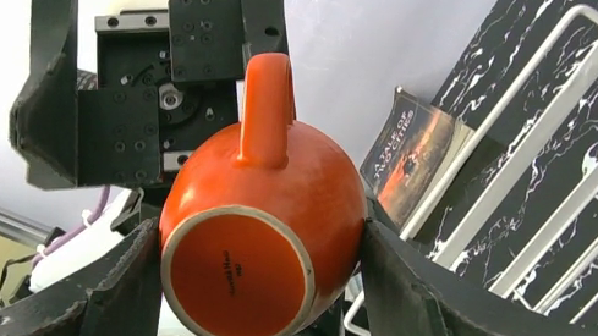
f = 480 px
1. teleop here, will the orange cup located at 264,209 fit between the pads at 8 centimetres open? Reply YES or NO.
YES
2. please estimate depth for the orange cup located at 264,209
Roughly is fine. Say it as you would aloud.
eleven centimetres
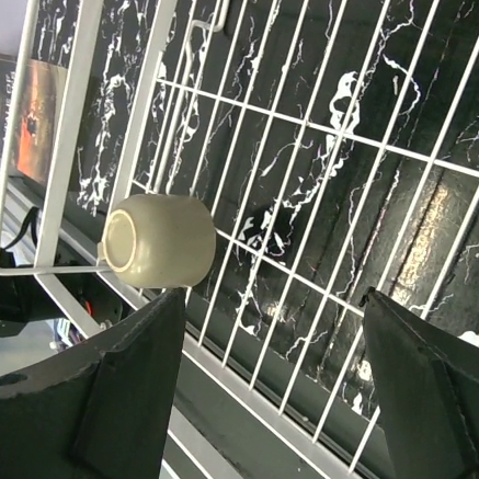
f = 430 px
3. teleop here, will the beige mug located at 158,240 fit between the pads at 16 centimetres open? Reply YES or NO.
YES
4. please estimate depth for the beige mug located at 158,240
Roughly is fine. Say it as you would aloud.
twenty-six centimetres
